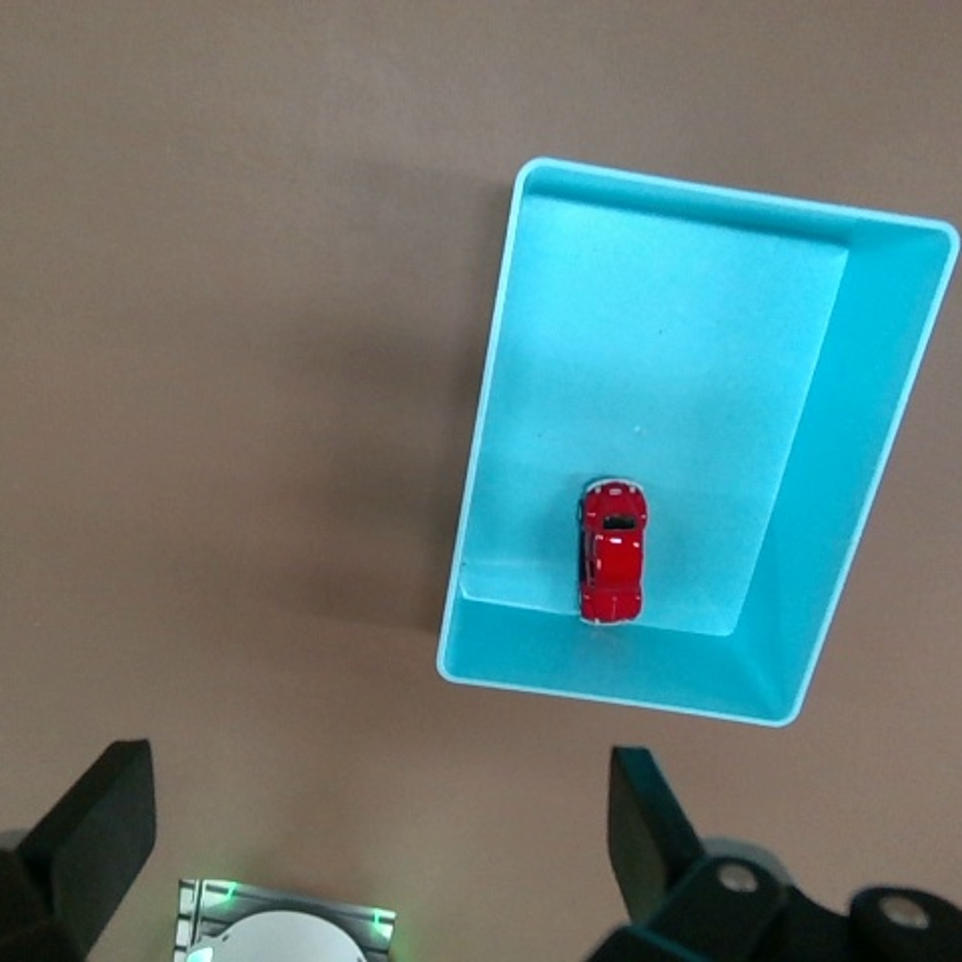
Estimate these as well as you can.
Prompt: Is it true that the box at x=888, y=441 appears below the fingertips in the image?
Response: no

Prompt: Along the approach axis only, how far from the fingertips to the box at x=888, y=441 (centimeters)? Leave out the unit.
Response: 27.1

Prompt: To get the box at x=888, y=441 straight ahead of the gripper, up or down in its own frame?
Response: up

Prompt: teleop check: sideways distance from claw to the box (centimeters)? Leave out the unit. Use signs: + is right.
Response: +26.3

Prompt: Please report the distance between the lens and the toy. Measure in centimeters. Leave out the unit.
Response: 54.0

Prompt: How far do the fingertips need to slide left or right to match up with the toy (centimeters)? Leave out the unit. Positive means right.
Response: +13.4

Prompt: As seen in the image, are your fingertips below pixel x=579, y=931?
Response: no

